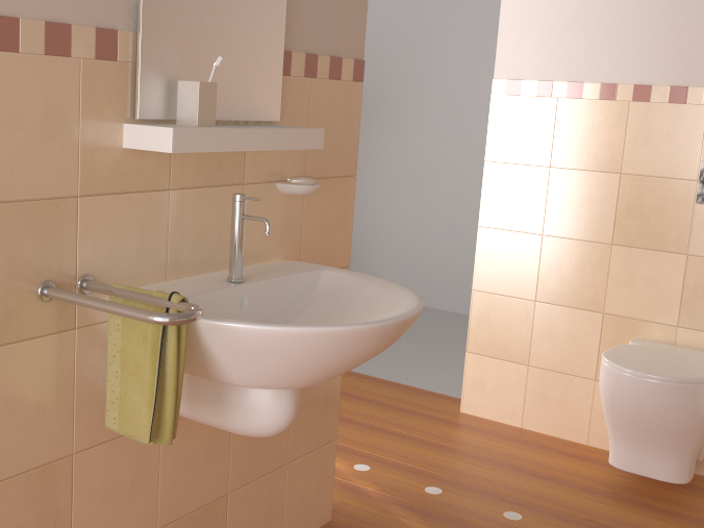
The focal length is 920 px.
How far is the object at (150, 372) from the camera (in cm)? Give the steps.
Opposite edges: (149, 323), (138, 441)
Physical size ≈ 23.0 cm
Size in pixels = √((149 - 138)² + (441 - 323)²) = 119 px
Depth = focal length × physical size / size in pixels = 920 × 23.0 / 119 = 177.8 cm
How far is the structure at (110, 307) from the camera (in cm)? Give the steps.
Opposite edges: (42, 283), (199, 315)
Physical size ≈ 30.0 cm
Size in pixels = √((199 - 42)² + (315 - 283)²) = 160 px
Depth = focal length × physical size / size in pixels = 920 × 30.0 / 160 = 172.5 cm
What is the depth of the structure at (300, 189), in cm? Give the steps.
Opposite edges: (275, 185), (318, 187)
Physical size ≈ 11.0 cm
Size in pixels = √((318 - 275)² + (187 - 185)²) = 43 px
Depth = focal length × physical size / size in pixels = 920 × 11.0 / 43 = 235.3 cm
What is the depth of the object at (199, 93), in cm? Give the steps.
Opposite edges: (218, 56), (212, 126)
Physical size ≈ 14.9 cm
Size in pixels = √((218 - 212)² + (126 - 56)²) = 70 px
Depth = focal length × physical size / size in pixels = 920 × 14.9 / 70 = 195.8 cm
